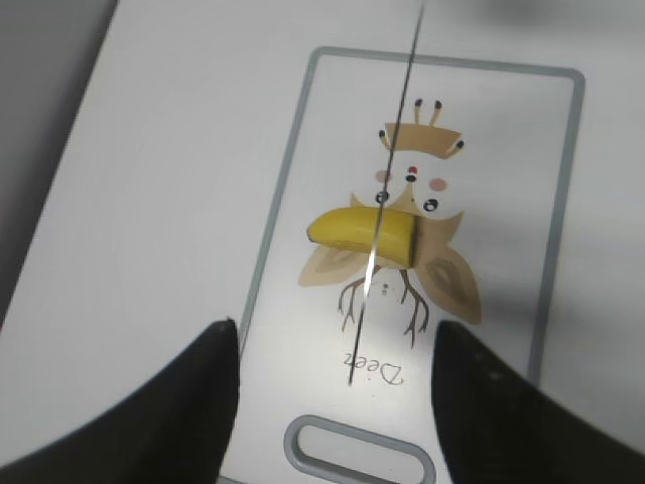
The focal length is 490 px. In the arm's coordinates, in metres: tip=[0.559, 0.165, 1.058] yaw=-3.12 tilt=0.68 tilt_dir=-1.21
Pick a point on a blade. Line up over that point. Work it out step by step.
Blade: pixel (357, 338)
Spot straight below the gripper: (418, 358)
Error right in the picture ~ -0.044 m
Error up in the picture ~ 0.014 m
Picture right, in the arm's axes = (cos(yaw), sin(yaw)) = (cos(-3.12), sin(-3.12)) = (-1.000, -0.022)
Picture up, in the arm's axes = (-sin(yaw), cos(yaw)) = (0.022, -1.000)
Move = error right * picture right + error up * picture up = -0.044 * (-1.000, -0.022) + 0.014 * (0.022, -1.000) = (0.044, -0.013) m
Goal = tip + move = (0.559, 0.165) + (0.044, -0.013) = (0.603, 0.152) m
Length of the move = sqrt(0.044**2 + (-0.013)**2) = 0.046 m
Lined up before moving (within 0.02 m)? 0.046 >= 0.02, so no
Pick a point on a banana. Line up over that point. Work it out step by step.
Banana: pixel (346, 229)
Spot straight below the gripper: (418, 358)
Error right in the picture ~ -0.045 m
Error up in the picture ~ 0.090 m
Picture right, in the arm's axes = (cos(yaw), sin(yaw)) = (cos(-3.12), sin(-3.12)) = (-1.000, -0.022)
Picture up, in the arm's axes = (-sin(yaw), cos(yaw)) = (0.022, -1.000)
Move = error right * picture right + error up * picture up = -0.045 * (-1.000, -0.022) + 0.090 * (0.022, -1.000) = (0.047, -0.089) m
Goal = tip + move = (0.559, 0.165) + (0.047, -0.089) = (0.606, 0.076) m
Length of the move = sqrt(0.047**2 + (-0.089)**2) = 0.101 m
Lined up before moving (within 0.02 m)? 0.101 >= 0.02, so no
